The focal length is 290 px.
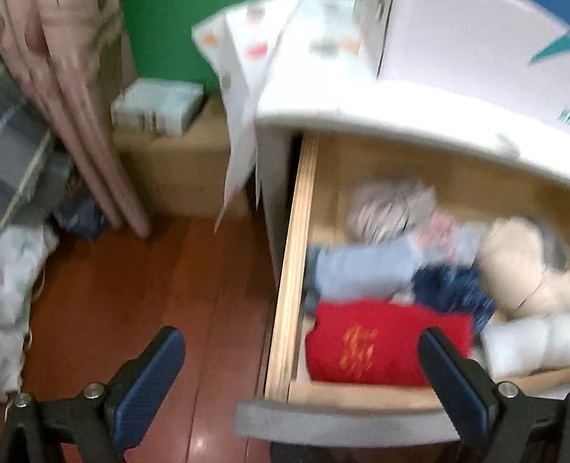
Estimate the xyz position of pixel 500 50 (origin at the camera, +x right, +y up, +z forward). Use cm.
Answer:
(17.0, 14.9, 15.2)

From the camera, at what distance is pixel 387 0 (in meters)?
0.162

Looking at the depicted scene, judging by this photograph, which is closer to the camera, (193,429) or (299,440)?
(299,440)

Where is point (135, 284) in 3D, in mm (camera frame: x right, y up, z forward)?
(-349, -121, 611)

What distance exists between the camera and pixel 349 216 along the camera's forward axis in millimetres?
277

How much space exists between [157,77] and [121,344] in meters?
0.613

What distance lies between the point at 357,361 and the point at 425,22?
24.6cm

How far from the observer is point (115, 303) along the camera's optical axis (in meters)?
0.587

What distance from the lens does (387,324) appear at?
17.6 cm

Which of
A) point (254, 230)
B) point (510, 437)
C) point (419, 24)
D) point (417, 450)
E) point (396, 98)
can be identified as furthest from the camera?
point (254, 230)

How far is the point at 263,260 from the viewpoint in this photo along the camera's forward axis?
0.634 meters

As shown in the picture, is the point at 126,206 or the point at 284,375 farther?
the point at 126,206

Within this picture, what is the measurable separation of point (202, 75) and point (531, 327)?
721 mm

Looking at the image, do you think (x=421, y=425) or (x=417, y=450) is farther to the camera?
(x=417, y=450)

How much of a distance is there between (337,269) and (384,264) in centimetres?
3.9

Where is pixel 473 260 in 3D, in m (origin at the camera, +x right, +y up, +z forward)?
(0.187, -0.028, 0.246)

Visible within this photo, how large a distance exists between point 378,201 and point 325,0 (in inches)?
13.22

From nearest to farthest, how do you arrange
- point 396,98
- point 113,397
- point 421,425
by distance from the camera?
point 113,397
point 421,425
point 396,98

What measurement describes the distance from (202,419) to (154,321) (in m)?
0.232

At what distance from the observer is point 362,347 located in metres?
0.174

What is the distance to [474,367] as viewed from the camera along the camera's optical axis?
7.2cm

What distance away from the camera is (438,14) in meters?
0.146

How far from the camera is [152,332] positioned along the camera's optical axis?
0.554 m
